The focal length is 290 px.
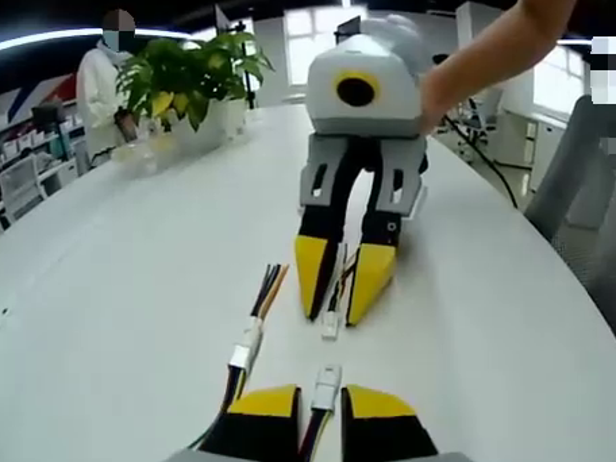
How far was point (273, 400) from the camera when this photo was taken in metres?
0.091

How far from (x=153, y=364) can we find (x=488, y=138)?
3.866 m

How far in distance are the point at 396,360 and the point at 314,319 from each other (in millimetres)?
54

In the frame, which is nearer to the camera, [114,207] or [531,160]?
[114,207]

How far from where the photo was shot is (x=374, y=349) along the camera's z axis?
0.456 feet

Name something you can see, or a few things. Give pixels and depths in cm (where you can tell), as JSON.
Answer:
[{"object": "potted plant", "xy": [187, 74], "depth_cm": 51.5}, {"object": "spare cable", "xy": [246, 351]}, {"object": "white table", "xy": [99, 311], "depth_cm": 18.0}]

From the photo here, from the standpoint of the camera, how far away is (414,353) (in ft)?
0.435

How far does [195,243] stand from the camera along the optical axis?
0.848 feet

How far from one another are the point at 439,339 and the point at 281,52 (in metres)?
6.111

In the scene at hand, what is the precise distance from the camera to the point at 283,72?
5.115 m

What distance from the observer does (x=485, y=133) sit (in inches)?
115.02

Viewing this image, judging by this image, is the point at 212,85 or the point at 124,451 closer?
the point at 124,451

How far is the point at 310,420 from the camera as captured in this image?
105 millimetres

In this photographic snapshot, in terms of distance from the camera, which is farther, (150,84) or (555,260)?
(150,84)

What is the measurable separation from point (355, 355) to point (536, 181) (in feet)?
10.261

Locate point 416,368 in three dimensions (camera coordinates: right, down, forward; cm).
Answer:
(5.4, 6.9, 12.4)

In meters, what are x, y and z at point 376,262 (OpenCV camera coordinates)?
(0.037, 0.017, 0.152)

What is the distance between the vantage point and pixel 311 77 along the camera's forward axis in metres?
0.159
